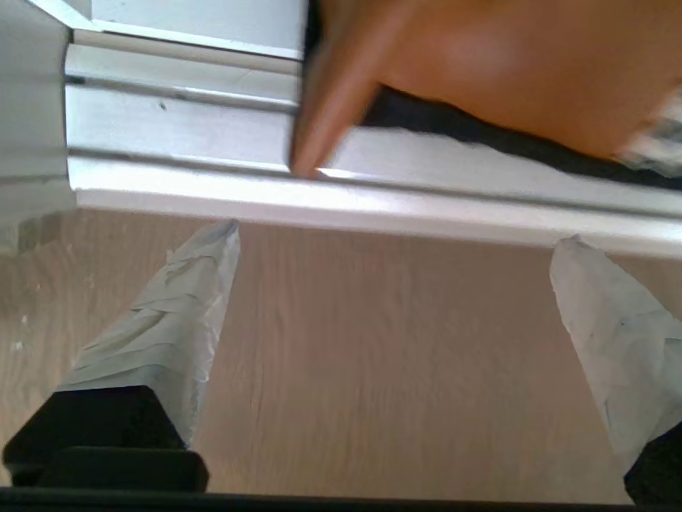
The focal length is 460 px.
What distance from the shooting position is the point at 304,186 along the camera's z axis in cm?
31.9

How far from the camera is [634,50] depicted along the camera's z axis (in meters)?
0.201

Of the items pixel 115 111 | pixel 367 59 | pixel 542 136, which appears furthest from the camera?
pixel 115 111

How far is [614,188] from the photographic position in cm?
34.8

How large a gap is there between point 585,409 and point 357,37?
45.3cm

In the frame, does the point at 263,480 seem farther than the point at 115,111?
Yes

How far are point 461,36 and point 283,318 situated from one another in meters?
0.275

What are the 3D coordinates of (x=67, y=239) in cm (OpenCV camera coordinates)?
(-21.1, -1.3, 36.3)

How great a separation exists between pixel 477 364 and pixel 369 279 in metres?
0.140

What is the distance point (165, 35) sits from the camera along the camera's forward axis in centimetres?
28.3

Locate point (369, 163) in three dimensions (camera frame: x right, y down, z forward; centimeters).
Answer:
(1.9, -6.3, 31.8)

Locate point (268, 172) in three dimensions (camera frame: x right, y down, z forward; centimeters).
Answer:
(-4.8, -5.6, 31.2)

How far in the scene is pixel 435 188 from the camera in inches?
13.00

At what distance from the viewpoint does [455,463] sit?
1.493ft

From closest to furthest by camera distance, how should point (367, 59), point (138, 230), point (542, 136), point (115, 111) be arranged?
point (367, 59) → point (542, 136) → point (115, 111) → point (138, 230)

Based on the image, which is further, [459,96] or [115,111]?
[115,111]

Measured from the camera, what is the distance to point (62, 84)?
26.2 cm

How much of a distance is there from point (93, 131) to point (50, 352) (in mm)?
193

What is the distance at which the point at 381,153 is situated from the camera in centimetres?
31.8

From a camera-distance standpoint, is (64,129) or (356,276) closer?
(64,129)

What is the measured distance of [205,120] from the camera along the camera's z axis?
299 millimetres

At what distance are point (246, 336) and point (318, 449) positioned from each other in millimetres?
130

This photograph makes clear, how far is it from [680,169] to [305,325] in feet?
0.954
